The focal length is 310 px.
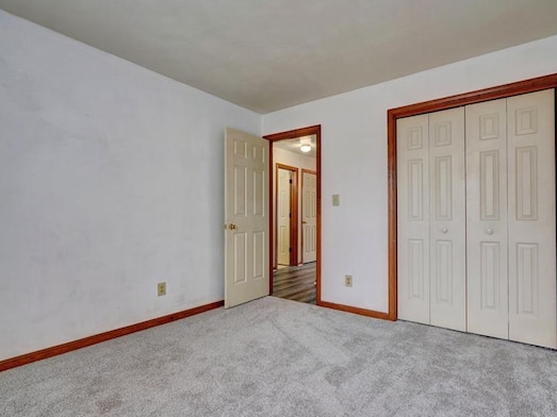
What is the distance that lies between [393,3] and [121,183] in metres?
2.41

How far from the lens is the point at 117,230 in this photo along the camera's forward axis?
2.67 meters

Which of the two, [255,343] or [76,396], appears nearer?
[76,396]

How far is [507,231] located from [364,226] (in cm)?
119

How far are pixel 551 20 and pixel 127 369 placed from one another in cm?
361

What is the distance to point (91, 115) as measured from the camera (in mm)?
2522

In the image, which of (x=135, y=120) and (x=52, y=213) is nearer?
(x=52, y=213)

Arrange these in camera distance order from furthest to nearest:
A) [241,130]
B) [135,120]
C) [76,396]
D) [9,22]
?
[241,130] → [135,120] → [9,22] → [76,396]

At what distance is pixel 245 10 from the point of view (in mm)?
2017

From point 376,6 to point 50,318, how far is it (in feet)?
9.95

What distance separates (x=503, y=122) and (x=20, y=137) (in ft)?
11.6

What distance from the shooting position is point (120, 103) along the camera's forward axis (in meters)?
2.72

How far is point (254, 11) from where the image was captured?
2.03 m

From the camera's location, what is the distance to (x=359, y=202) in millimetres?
3203

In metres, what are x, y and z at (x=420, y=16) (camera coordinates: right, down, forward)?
(0.93, -1.25, 2.04)

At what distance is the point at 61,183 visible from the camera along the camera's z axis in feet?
7.72

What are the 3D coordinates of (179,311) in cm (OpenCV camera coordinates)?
(-97, 101, 310)

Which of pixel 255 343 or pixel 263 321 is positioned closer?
pixel 255 343

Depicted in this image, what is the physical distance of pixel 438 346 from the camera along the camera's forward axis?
232 centimetres

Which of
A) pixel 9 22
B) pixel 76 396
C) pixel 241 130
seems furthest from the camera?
pixel 241 130

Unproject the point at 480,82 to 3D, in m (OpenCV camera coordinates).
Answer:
(1.65, -1.03, 2.52)

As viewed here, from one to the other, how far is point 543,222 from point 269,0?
8.11 ft

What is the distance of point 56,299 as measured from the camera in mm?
2311
